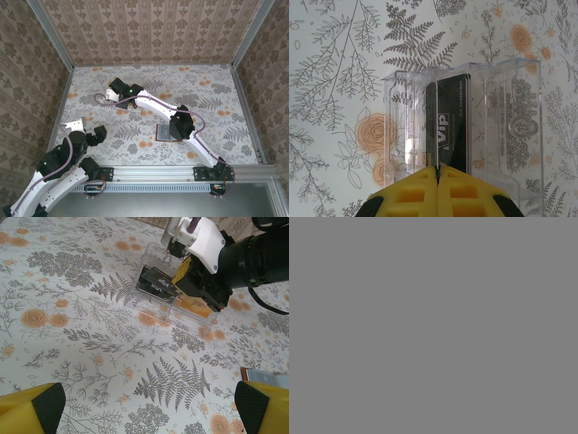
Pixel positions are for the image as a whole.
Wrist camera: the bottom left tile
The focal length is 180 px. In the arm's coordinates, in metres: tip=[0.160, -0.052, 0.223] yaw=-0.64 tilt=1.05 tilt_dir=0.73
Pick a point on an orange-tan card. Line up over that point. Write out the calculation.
Orange-tan card: at (199, 307)
Where the gripper would land: (102, 420)
Offset right in the image ≈ 0.179 m
Offset up in the image ≈ 0.223 m
Image right, in the arm's axes = (cos(yaw), sin(yaw)) = (cos(-0.64), sin(-0.64)) = (0.802, -0.597)
Image up, in the arm's axes = (-sin(yaw), cos(yaw)) = (0.597, 0.802)
Move = offset right × image right + offset up × image up = 0.179 × (0.802, -0.597) + 0.223 × (0.597, 0.802) = (0.277, 0.072) m
Goal = tip + move = (0.160, -0.052) + (0.277, 0.072) = (0.437, 0.020) m
Length of the move = √(0.277² + 0.072²) = 0.286 m
Lined up already (within 0.02 m)? 0.286 ≥ 0.02, so no
